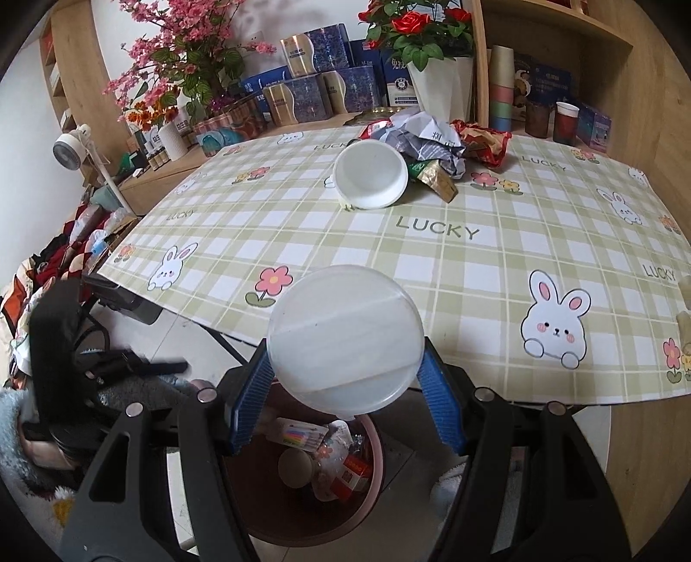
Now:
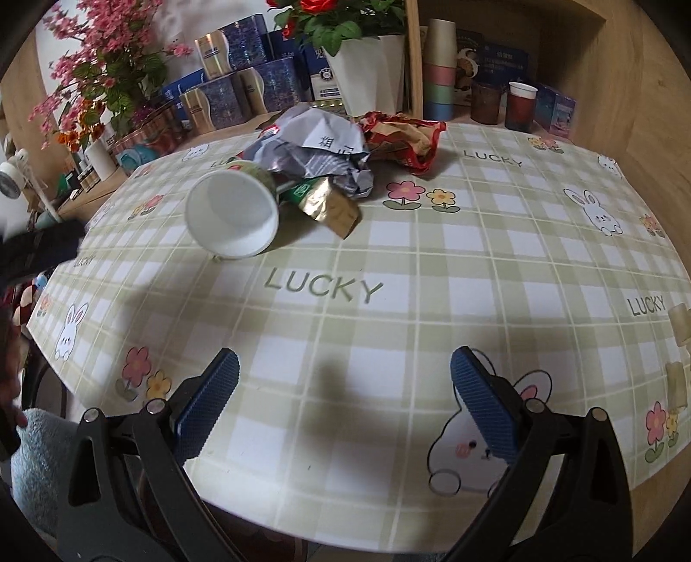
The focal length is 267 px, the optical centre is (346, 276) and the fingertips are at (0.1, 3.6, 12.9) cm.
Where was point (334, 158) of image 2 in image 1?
[441, 148]
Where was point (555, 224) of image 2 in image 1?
[589, 210]
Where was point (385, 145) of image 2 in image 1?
[472, 144]
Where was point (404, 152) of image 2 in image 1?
[484, 151]
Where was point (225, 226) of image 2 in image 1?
[354, 188]
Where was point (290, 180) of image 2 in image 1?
[408, 160]
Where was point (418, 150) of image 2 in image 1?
[493, 150]
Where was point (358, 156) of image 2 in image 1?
[457, 148]
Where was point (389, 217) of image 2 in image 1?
[476, 193]
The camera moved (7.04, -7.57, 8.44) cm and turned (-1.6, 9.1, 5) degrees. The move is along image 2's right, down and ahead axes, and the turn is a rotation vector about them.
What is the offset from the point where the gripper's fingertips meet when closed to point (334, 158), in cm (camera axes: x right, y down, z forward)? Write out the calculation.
Same point in image 1: (441, 148)
Lens distortion: too large to triangulate
Estimated depth ≈ 22.7 cm
Right of the camera ≈ -1.1 cm
Down from the camera ≈ -10.9 cm
Offset = (right, down, depth) - fingertips = (-1.1, -10.9, 22.7) - (0.1, 3.6, 12.9) = (-1.2, -14.5, 9.8) cm
Would the fingertips close on that exact spot? no
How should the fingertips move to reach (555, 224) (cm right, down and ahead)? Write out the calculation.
Same point in image 1: (589, 210)
Lens distortion: too large to triangulate
Estimated depth ≈ 21.8 cm
Right of the camera ≈ 22.6 cm
Down from the camera ≈ -5.7 cm
Offset = (right, down, depth) - fingertips = (22.6, -5.7, 21.8) - (0.1, 3.6, 12.9) = (22.5, -9.3, 8.9) cm
Would the fingertips close on that exact spot? no
